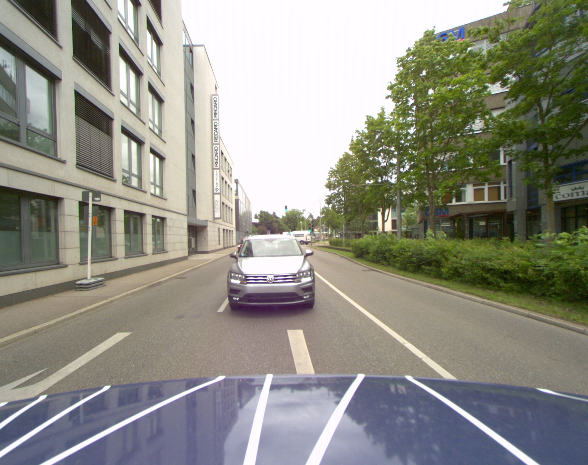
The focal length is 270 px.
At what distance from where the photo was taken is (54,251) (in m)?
7.29

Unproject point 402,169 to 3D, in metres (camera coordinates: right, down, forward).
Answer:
(8.70, -5.15, 23.23)

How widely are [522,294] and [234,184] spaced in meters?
43.6

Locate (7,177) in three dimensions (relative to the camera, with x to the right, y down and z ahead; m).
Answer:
(-6.70, -1.30, 5.77)

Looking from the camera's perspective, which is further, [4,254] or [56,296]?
[56,296]

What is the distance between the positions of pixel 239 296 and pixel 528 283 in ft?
20.1

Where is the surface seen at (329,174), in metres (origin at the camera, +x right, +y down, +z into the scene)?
(5.07, -8.81, 41.96)

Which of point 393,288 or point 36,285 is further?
point 393,288

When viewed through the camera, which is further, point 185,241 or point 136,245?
point 185,241

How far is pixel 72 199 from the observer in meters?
7.85

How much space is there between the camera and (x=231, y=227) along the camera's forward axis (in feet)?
134

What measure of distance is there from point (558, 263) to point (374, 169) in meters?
20.7

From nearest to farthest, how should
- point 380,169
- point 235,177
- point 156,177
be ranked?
point 156,177, point 380,169, point 235,177

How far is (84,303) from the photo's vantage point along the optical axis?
6.64m

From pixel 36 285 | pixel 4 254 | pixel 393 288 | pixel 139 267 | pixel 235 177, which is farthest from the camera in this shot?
pixel 235 177

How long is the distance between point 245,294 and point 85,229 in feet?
20.6

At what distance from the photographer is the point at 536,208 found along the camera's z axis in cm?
1874

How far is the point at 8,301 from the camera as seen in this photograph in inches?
223

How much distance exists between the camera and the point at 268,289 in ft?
16.6

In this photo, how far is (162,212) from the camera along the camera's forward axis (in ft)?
48.5

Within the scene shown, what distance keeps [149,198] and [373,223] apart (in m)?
64.1

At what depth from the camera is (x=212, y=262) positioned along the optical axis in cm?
1862

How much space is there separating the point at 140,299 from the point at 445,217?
93.3 feet
